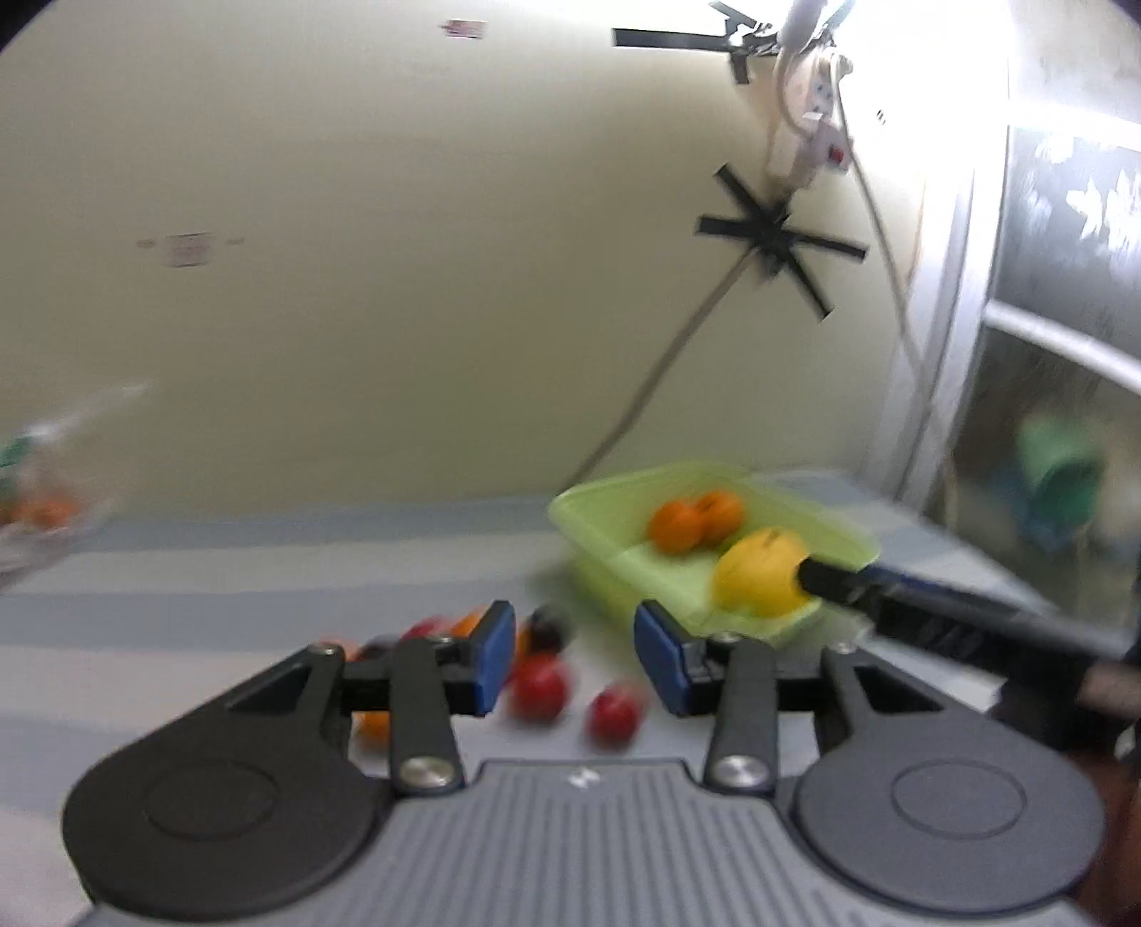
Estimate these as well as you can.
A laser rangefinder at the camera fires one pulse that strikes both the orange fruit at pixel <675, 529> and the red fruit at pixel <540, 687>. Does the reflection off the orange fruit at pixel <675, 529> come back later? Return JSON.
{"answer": "yes"}

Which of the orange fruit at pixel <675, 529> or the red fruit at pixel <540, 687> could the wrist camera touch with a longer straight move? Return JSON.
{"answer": "the orange fruit"}

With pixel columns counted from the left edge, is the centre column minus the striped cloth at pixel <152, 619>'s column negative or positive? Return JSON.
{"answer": "positive"}

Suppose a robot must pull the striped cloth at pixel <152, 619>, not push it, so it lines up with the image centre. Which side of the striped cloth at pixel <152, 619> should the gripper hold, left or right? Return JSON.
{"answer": "right"}

